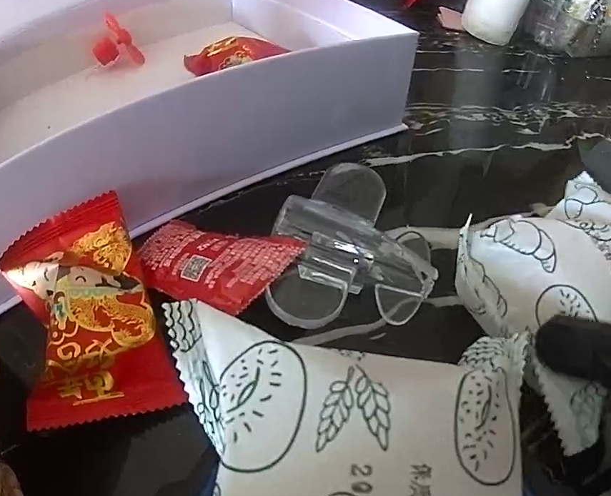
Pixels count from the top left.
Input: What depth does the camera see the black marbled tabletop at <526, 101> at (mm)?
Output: 277
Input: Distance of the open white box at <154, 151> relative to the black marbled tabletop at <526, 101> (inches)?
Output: 10
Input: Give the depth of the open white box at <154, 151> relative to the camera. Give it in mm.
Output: 162
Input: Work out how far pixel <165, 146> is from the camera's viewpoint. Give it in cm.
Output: 16
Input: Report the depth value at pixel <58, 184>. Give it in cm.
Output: 14
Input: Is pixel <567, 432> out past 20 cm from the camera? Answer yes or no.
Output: no
